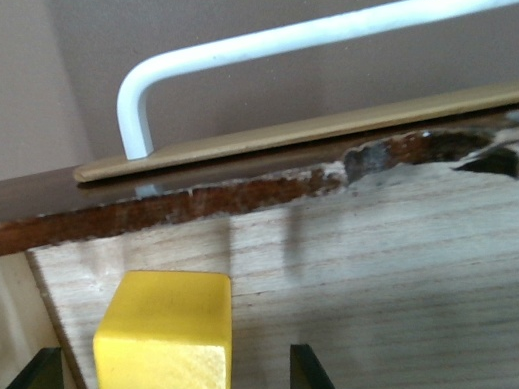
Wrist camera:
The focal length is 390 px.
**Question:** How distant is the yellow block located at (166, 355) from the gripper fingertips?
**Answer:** About 30 millimetres

